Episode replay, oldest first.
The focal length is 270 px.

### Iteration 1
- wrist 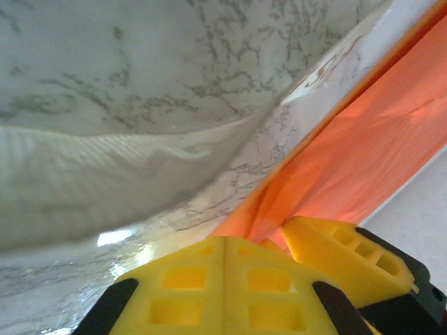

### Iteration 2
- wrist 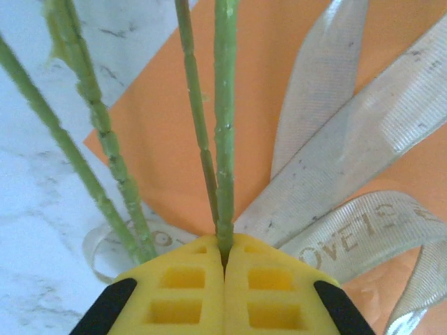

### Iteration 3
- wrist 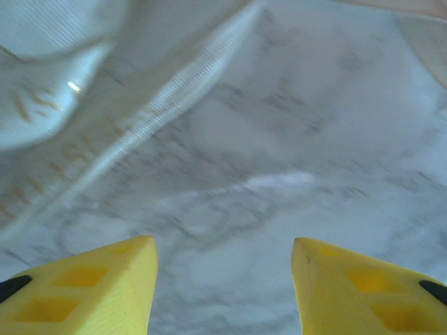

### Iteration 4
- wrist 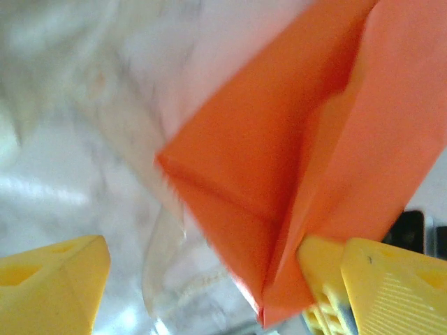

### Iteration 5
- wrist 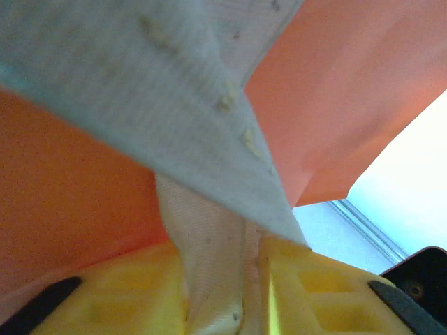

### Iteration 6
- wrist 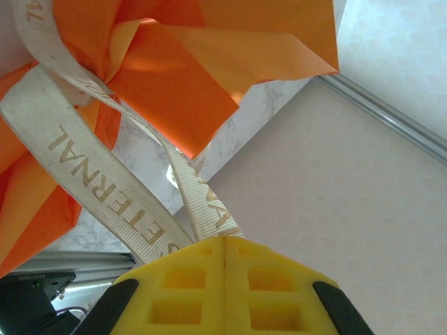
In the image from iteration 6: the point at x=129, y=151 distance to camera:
15 inches.
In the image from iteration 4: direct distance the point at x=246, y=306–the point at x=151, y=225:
12 inches.
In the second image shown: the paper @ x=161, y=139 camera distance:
4 inches.
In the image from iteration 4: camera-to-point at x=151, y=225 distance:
7 inches.
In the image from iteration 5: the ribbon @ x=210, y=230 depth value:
3 inches.
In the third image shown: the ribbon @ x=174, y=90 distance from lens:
4 inches.
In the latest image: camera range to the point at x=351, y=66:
27 inches.
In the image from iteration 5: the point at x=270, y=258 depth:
3 inches.
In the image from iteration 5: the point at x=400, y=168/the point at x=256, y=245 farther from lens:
The point at x=400, y=168.
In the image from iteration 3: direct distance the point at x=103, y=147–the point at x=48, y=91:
1 inch.
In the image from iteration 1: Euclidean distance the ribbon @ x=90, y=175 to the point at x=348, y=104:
3 inches.
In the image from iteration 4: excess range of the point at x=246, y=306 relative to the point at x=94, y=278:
12 inches.
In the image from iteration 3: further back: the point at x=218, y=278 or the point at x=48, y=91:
The point at x=218, y=278.
